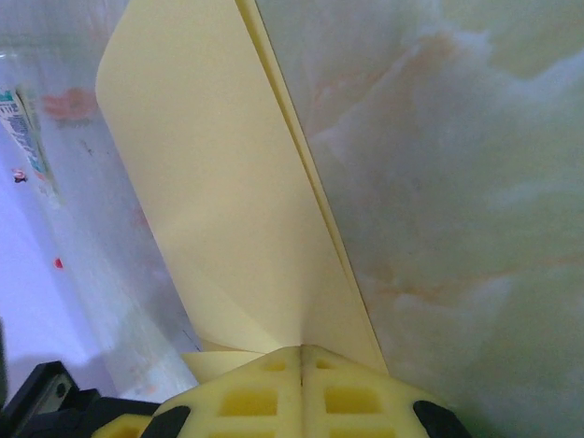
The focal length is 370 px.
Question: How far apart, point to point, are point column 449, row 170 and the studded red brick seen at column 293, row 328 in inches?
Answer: Not visible.

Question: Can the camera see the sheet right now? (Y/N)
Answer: Y.

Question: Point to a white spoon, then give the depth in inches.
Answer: No white spoon in view.

